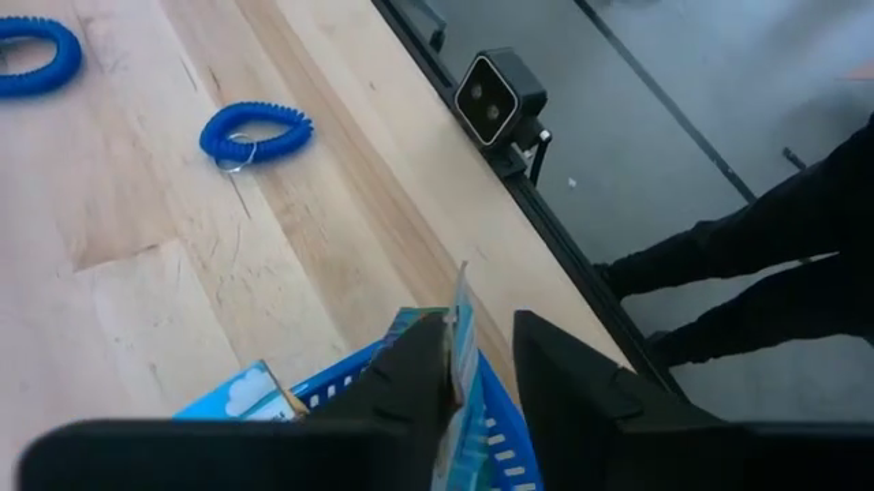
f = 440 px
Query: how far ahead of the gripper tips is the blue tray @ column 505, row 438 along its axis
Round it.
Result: 4 cm.
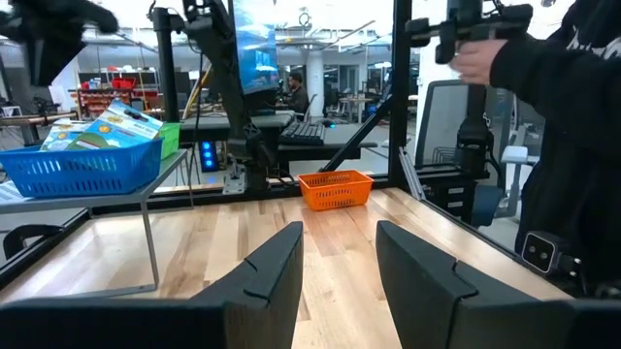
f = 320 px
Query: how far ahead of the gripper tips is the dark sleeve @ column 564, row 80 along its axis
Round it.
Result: 30 cm.
